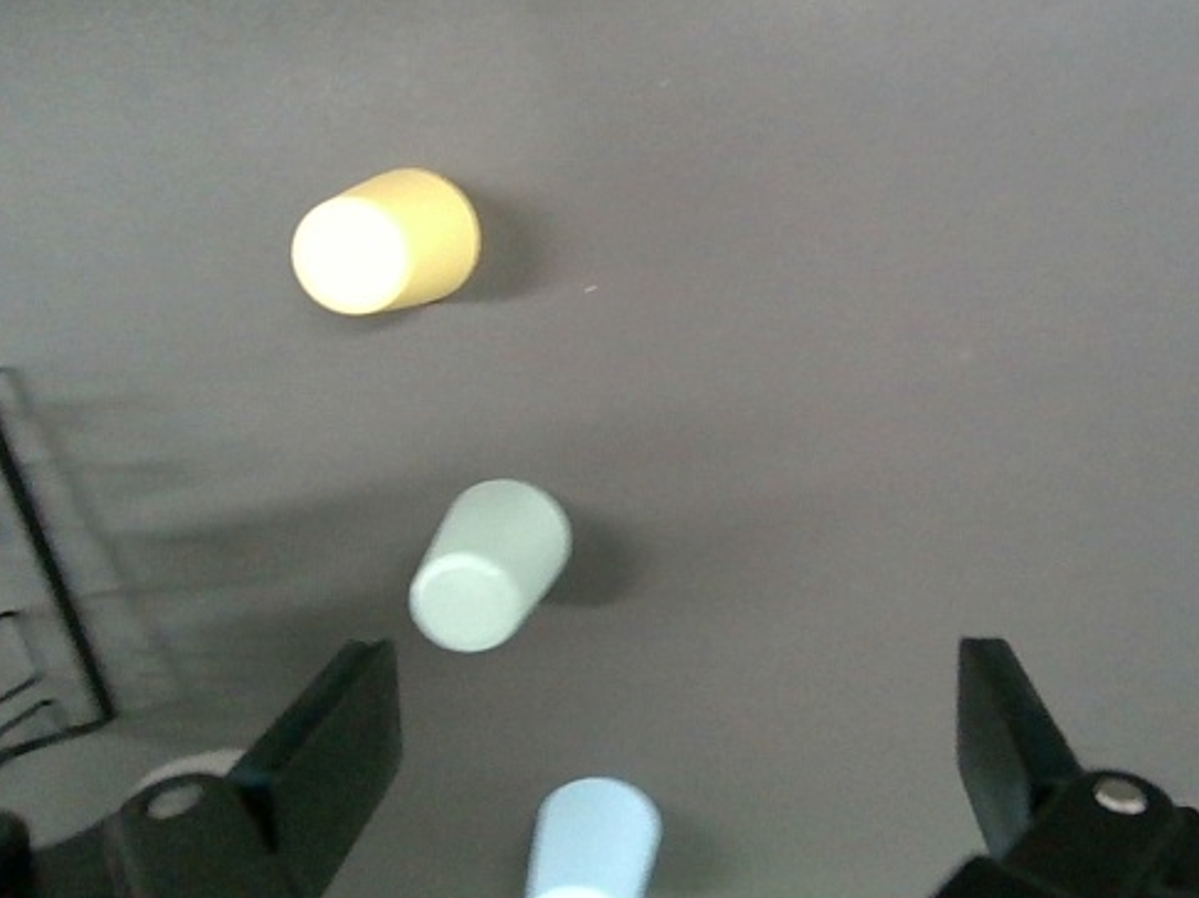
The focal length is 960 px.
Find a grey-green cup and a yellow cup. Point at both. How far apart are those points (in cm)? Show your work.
Grey-green cup: pixel (487, 566), depth ≈ 49.2 cm
Yellow cup: pixel (386, 243), depth ≈ 45.4 cm
Offset in the image plane ≈ 16.8 cm
Depth offset = 49.2 - 45.4 = 3.8 cm
Straight-line distance = √(offset in the image plane² + depth offset²) = √(16.8² + 3.8²) = 17.2 cm
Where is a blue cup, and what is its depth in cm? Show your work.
Location: (595, 852)
Edges: (530, 846), (655, 863)
Size in the image = √((655 - 530)² + (863 - 846)²) = 126 px
True size ≈ 7.7 cm
Distance from the camera = focal length × true size / size in the image = 960 × 7.7 / 126 = 58.7 cm
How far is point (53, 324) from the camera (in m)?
0.55
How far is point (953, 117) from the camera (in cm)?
51.6
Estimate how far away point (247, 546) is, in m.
0.58
